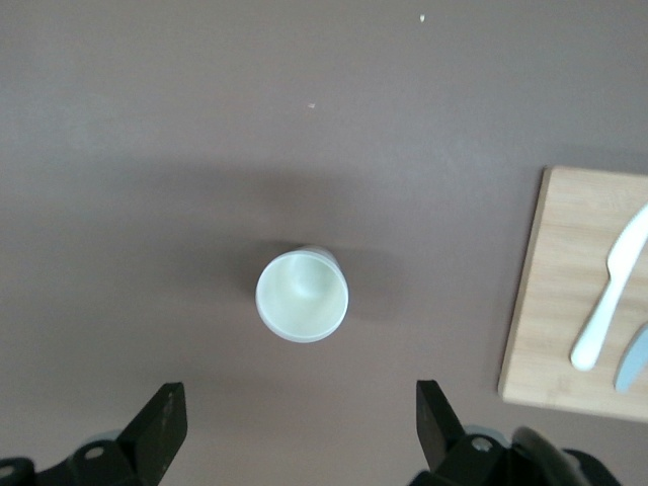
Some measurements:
### What's the as-the-crow-flies distance from the white knife near column 606, row 303 to the wooden cutting board near column 571, row 295, in centimetres?
3.2 centimetres

### The white knife near column 606, row 303 is how far from the camera, in centimetres?
36.8 centimetres

### Tell which is farther away: point column 190, row 65 or point column 170, row 376.
point column 170, row 376

### Please report the distance between the lens and point column 60, row 345. I need it in centimetres.
43.5 centimetres

### What's the depth to the wooden cutting board near column 571, row 295, in centimetres?
37.2 centimetres

### Say the depth of point column 247, row 213. I need it in centimetres.
39.5 centimetres

